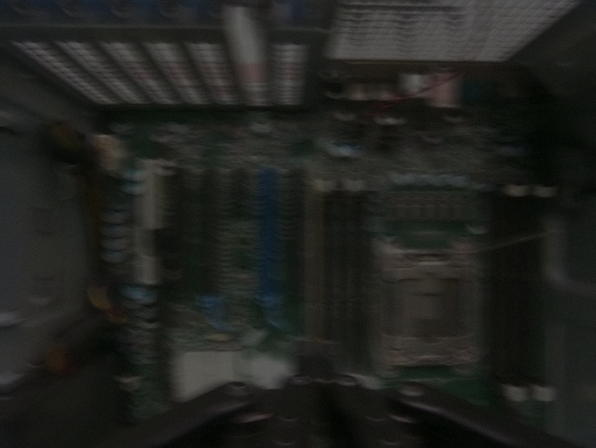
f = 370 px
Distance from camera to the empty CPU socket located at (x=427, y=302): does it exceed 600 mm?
no

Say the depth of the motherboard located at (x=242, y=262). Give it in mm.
about 265 mm

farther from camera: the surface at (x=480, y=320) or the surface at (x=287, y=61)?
the surface at (x=480, y=320)

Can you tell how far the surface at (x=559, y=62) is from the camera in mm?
about 205 mm

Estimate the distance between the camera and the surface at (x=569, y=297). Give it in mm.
about 254 mm

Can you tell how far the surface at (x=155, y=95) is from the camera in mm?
about 237 mm

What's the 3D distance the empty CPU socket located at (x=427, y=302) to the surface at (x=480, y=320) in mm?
about 45 mm

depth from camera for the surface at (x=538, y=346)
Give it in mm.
about 273 mm

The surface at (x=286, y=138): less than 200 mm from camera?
no

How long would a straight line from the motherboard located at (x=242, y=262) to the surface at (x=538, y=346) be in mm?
about 230 mm

